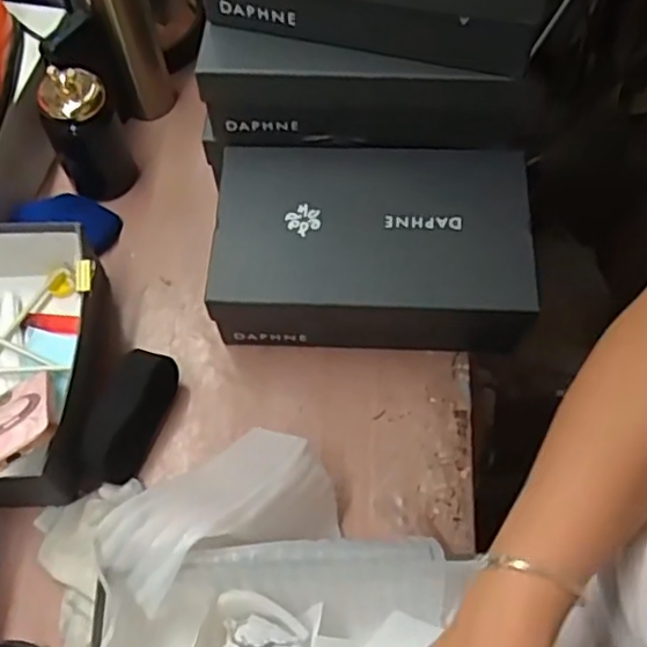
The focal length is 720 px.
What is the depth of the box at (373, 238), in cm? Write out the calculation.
Opposite edges: (210, 246), (534, 254)
Real size ≈ 32.3 cm
Apparent size = sqrt((534 - 210)^2 + (254 - 246)^2) = 324 px
Distance = focal length * real size / apparent size = 720 * 32.3 / 324 = 71.8 cm
